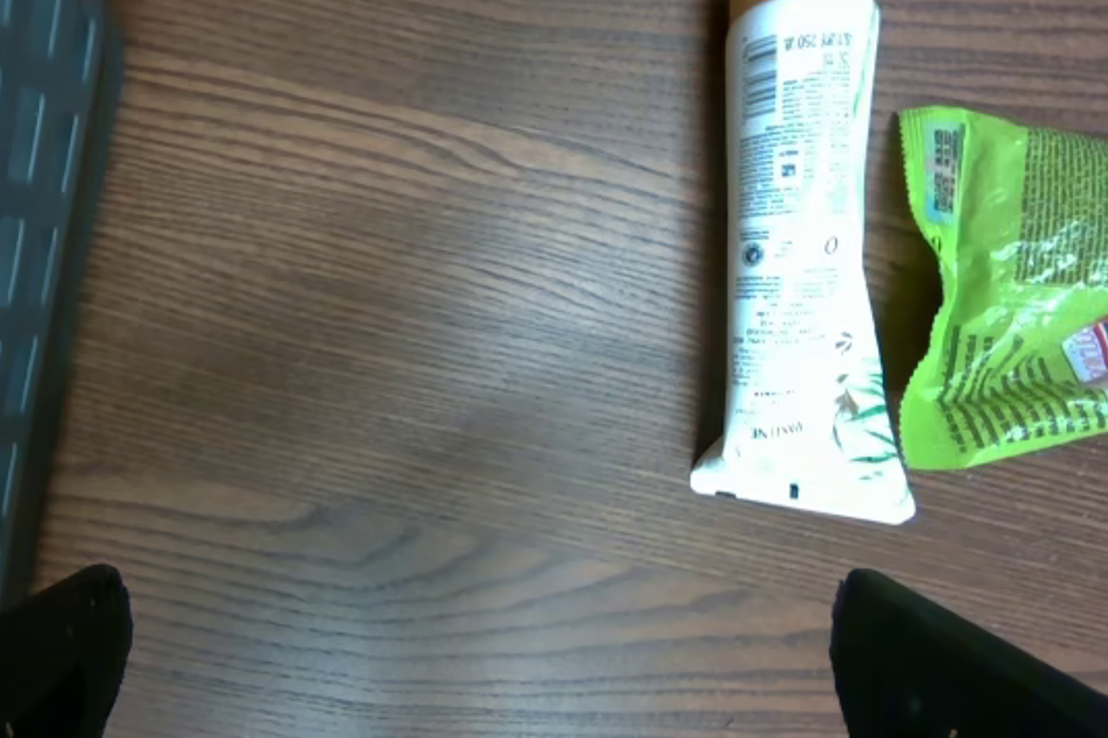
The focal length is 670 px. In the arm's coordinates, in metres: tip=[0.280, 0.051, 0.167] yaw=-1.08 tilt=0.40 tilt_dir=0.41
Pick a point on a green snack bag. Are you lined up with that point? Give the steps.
Green snack bag: at (1018, 389)
Going straight down, the gripper lands at: (456, 426)
Gap right in the picture ≈ 0.216 m
Gap up in the picture ≈ 0.020 m
Picture right, in the arm's axes = (cos(yaw), sin(yaw)) = (cos(-1.08), sin(-1.08)) = (0.471, -0.882)
Picture up, in the arm's axes = (-sin(yaw), cos(yaw)) = (0.882, 0.471)
Move = gap right × picture right + gap up × picture up = 0.216 × (0.471, -0.882) + 0.020 × (0.882, 0.471) = (0.119, -0.181) m
Target = tip + move = (0.280, 0.051) + (0.119, -0.181) = (0.399, -0.130) m
Length of the move = √(0.119² + (-0.181)²) = 0.217 m
Lined up (within 0.02 m)? 0.217 ≥ 0.02, so no
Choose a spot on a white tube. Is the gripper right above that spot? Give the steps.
White tube: at (807, 455)
Going straight down, the gripper lands at: (456, 426)
Gap right in the picture ≈ 0.126 m
Gap up in the picture ≈ -0.004 m
Picture right, in the arm's axes = (cos(yaw), sin(yaw)) = (cos(-1.08), sin(-1.08)) = (0.471, -0.882)
Picture up, in the arm's axes = (-sin(yaw), cos(yaw)) = (0.882, 0.471)
Move = gap right × picture right + gap up × picture up = 0.126 × (0.471, -0.882) + (-0.004) × (0.882, 0.471) = (0.056, -0.113) m
Target = tip + move = (0.280, 0.051) + (0.056, -0.113) = (0.336, -0.062) m
Length of the move = √(0.056² + (-0.113)²) = 0.126 m
Lined up (within 0.02 m)? 0.126 ≥ 0.02, so no
